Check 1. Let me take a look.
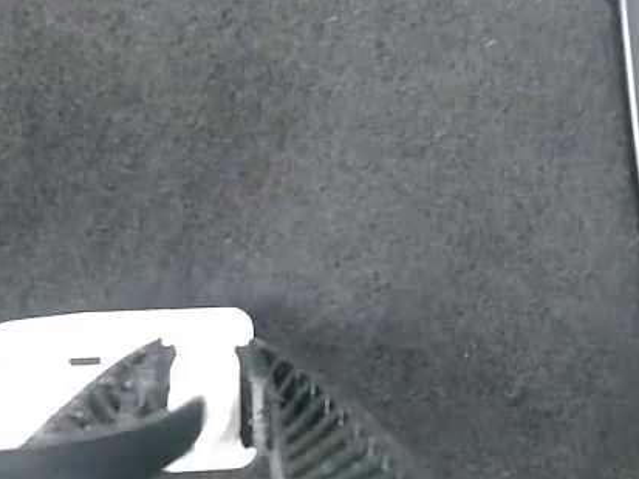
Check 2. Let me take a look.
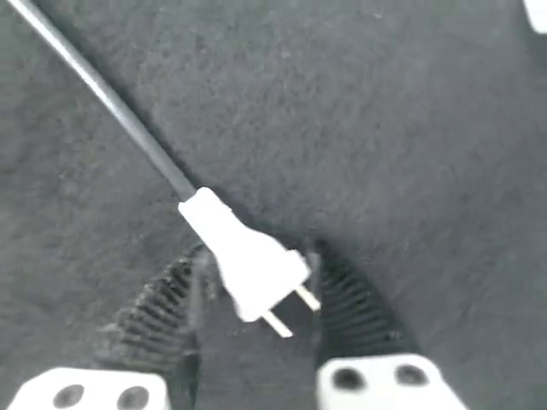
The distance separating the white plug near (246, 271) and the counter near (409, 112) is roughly 2.6 inches.
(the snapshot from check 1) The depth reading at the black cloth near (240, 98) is 5.4 inches.
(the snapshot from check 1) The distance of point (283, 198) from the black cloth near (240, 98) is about 0.8 inches.
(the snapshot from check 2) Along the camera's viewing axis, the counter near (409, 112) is 4.1 inches out.
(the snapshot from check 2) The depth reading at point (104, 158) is 4.3 inches.
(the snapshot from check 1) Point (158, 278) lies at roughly 5.4 inches from the camera.
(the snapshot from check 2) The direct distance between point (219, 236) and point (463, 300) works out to 3.3 inches.
